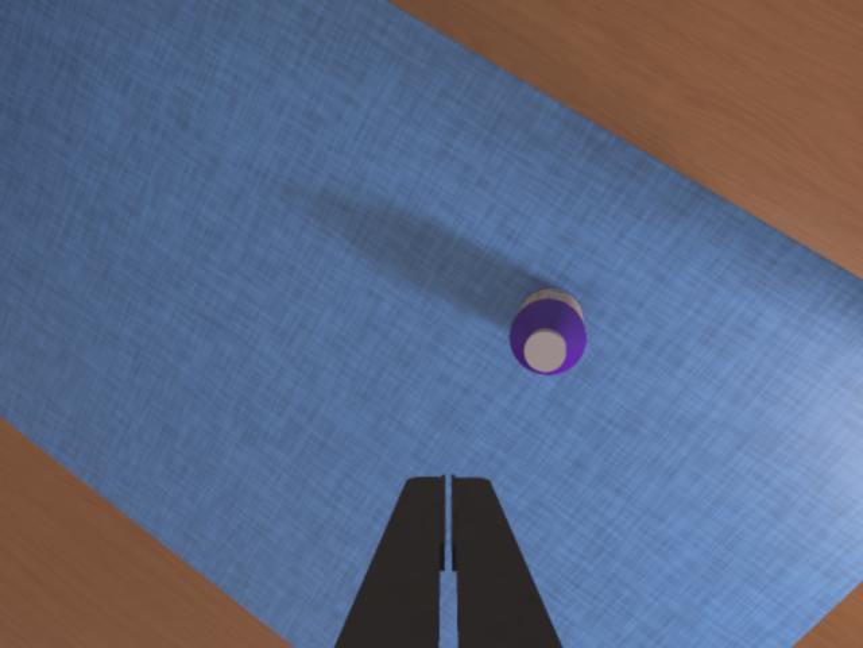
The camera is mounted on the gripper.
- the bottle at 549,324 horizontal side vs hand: right
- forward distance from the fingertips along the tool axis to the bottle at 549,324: 28.9 cm
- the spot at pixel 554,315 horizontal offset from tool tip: right 8.5 cm
